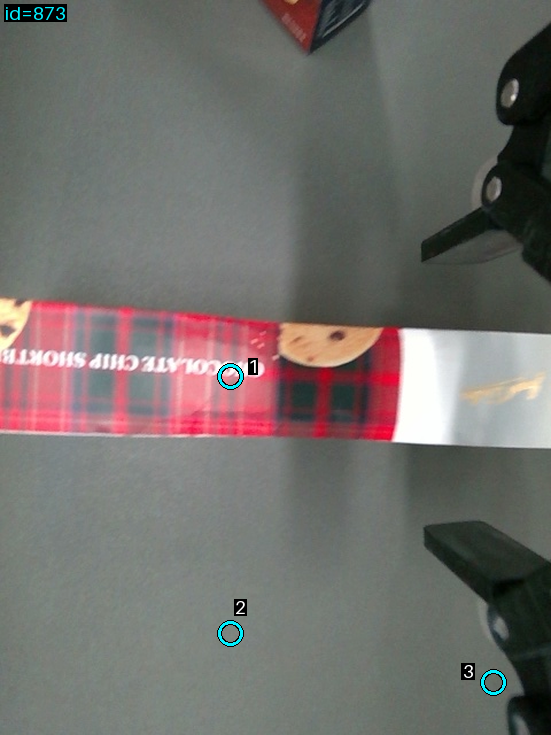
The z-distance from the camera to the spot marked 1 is 13.8 cm.
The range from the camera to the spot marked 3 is 24.5 cm.
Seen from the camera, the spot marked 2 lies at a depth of 23.1 cm.
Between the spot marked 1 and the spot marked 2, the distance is 16.6 cm.
